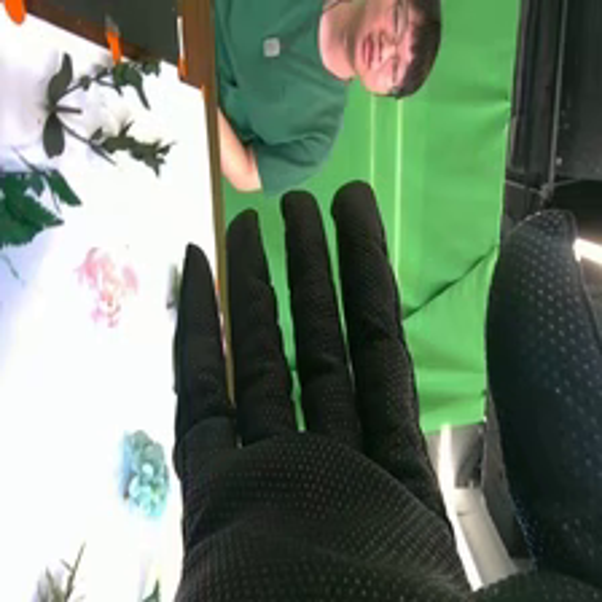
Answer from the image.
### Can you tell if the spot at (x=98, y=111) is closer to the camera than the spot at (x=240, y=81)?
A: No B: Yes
B

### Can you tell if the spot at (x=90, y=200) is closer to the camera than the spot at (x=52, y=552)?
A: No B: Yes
A

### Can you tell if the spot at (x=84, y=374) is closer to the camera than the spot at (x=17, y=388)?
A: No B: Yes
A

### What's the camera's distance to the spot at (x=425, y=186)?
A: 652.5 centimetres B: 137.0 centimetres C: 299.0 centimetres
B

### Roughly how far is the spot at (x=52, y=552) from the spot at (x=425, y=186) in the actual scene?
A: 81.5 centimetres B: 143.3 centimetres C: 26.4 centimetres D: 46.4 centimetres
B

